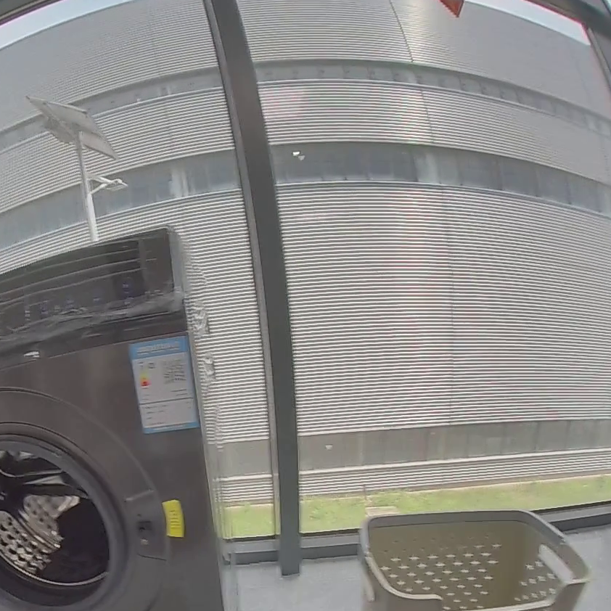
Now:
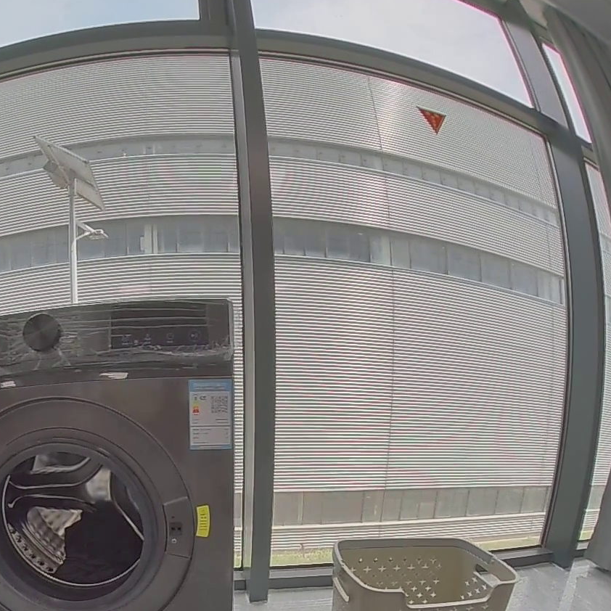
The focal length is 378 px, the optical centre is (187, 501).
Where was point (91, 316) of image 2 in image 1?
[3, 288]
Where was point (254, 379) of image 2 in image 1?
[267, 323]
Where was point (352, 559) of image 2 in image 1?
[385, 546]
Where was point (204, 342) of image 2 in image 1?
[140, 294]
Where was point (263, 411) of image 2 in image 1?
[280, 356]
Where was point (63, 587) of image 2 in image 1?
[47, 588]
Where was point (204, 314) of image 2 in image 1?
[137, 256]
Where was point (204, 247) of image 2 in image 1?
[193, 177]
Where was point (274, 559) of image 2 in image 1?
[311, 522]
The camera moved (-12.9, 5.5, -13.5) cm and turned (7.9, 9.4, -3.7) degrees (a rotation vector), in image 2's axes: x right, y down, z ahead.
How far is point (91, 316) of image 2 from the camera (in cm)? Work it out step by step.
In image 1: (3, 288)
Lens distortion: too large to triangulate
Estimated depth ≈ 53.4 cm
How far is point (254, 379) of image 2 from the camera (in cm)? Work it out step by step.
In image 1: (267, 323)
Lens distortion: too large to triangulate
Estimated depth ≈ 106.0 cm
